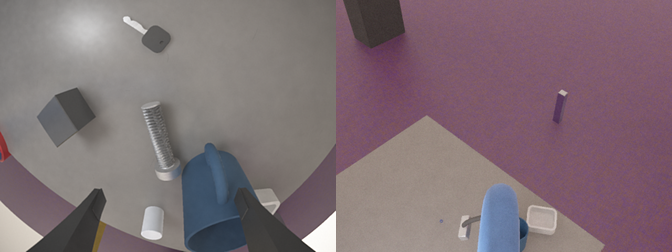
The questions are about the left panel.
Which is nearer to us in this shot, the cylinder at (x=153, y=223) or the bolt at (x=161, y=143)?
It's the bolt.
Which is nearer to us in this shot, point (x=172, y=85) or the key at (x=151, y=35)?
It's the key at (x=151, y=35).
Which is nearer to us in this shot, point (x=105, y=12) or point (x=124, y=243)?
It's point (x=105, y=12).
